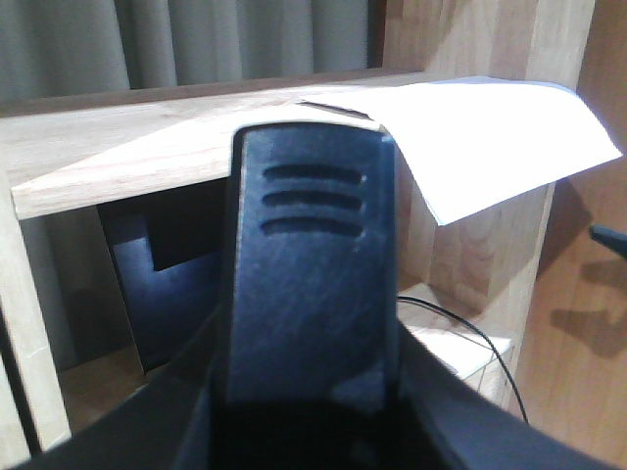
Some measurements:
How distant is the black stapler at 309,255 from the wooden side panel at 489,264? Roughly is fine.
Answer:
66 cm.
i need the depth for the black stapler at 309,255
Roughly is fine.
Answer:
9 cm.
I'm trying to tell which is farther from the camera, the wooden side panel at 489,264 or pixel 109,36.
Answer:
The wooden side panel at 489,264.
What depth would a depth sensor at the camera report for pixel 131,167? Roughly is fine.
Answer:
29 cm.
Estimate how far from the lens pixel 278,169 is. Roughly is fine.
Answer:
9 cm.
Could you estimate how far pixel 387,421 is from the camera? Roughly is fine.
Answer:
8 cm.
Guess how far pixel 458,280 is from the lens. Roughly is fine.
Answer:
75 cm.
